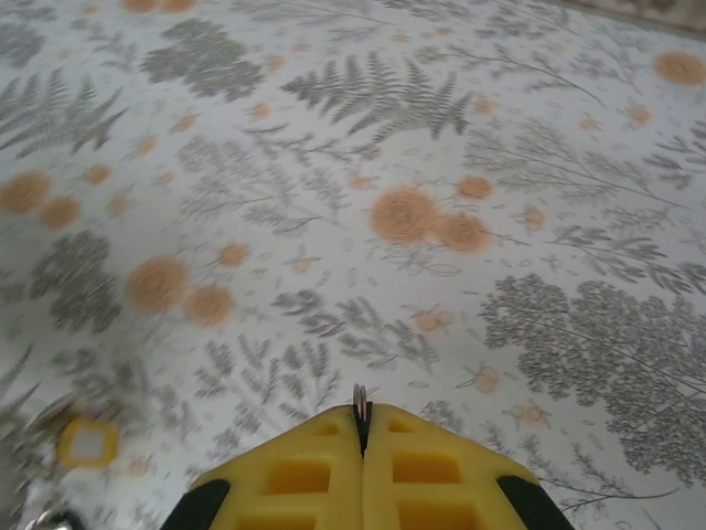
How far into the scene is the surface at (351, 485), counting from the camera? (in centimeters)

approximately 6.2 cm

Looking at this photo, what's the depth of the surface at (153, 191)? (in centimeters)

approximately 32.1 cm

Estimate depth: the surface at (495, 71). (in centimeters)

approximately 35.8 cm

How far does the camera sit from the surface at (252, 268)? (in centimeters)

approximately 28.7 cm

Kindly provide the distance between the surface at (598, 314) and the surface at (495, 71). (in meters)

approximately 0.218 m

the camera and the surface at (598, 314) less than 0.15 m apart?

no

